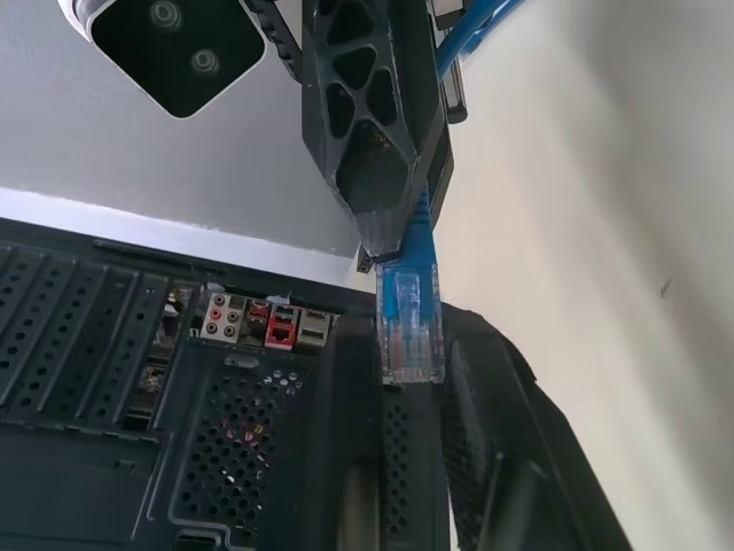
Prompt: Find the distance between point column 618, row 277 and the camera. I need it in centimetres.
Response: Approximately 17.5 cm.

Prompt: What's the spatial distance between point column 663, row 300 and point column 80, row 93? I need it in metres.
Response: Looks like 0.808 m.

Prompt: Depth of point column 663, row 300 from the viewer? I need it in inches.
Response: Maybe 6.0 in.

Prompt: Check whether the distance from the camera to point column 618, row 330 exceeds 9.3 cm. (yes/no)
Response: Yes

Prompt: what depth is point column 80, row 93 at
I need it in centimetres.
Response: 68.3 cm, roughly.

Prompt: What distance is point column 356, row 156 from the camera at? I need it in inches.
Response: That's 3.1 in.

